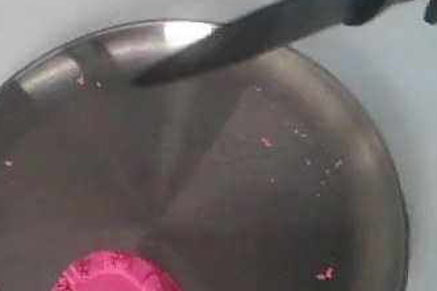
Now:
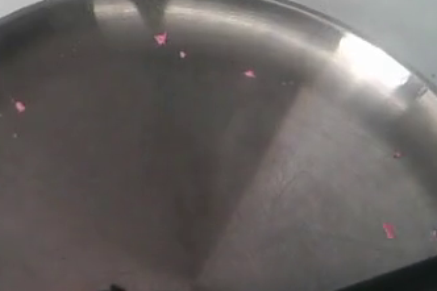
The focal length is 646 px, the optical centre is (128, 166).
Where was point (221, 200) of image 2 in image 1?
[155, 167]
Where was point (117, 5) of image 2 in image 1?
[44, 72]
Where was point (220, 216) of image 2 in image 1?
[158, 178]
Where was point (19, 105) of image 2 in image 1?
[8, 163]
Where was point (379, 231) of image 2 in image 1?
[262, 144]
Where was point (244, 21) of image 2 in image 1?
[129, 46]
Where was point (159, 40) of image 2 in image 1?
[80, 81]
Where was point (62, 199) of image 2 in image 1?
[56, 209]
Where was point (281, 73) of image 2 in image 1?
[166, 68]
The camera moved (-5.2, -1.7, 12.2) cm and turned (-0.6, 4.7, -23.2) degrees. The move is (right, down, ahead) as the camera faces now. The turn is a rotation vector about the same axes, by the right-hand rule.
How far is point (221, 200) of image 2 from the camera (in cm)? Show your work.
In image 1: (155, 167)
Lens distortion: small
Without the rotation = (155, 167) rotated by (0.6, -4.7, 23.2) degrees = (102, 160)
Shift in x = 102 - 221 = -119 px
Pixels from centre = 102 - 128 = -26 px
Depth = (focal length × move right - pixels from centre × move ahead) / shift = (646 × (-5.2) - (-26) × 12.2) / (-119) = (-3359.2 - (-317.2)) / (-119) = -3042 / (-119) = 25.6 cm
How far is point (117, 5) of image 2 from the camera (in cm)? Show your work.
In image 1: (44, 72)
Lens distortion: small
Without the rotation = (44, 72) rotated by (0.6, -4.7, 23.2) degrees = (37, 28)
Shift in x = 37 - 117 = -80 px
Pixels from centre = 37 - 128 = -91 px
Depth = (focal length × move right - pixels from centre × move ahead) / shift = (646 × (-5.2) - (-91) × 12.2) / (-80) = (-3359.2 - (-1110.2)) / (-80) = -2249 / (-80) = 28.1 cm
